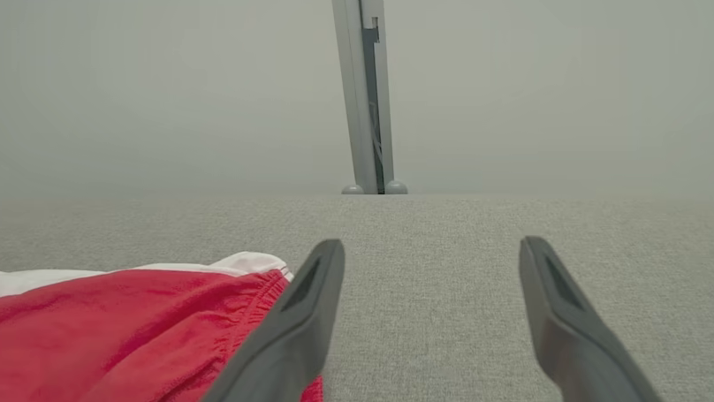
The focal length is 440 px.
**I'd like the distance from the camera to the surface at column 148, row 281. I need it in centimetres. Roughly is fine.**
~26 centimetres

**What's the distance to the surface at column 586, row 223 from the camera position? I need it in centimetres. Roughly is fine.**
~36 centimetres

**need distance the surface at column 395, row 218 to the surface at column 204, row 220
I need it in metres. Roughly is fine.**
~0.17 metres

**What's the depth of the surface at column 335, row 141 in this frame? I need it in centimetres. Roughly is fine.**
~74 centimetres

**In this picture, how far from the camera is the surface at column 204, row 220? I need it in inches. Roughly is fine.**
~16 inches

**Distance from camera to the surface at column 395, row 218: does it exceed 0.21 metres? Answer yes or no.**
yes

